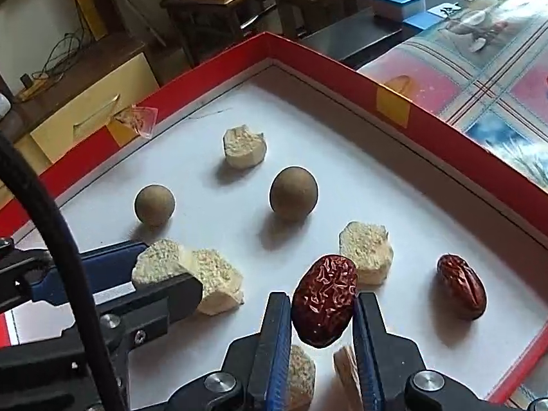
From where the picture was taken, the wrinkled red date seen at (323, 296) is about 11.9 centimeters away.
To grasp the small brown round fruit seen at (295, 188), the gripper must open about 2.5 centimeters.
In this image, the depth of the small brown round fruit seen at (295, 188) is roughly 18.7 centimeters.
